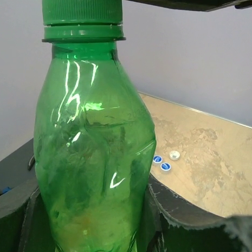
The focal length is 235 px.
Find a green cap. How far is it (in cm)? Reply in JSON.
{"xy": [82, 9], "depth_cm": 8.4}
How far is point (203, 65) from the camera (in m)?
0.818
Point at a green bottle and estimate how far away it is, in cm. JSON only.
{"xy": [94, 152], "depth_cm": 9.0}
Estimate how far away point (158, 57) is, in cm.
91.0
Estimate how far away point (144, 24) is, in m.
0.870
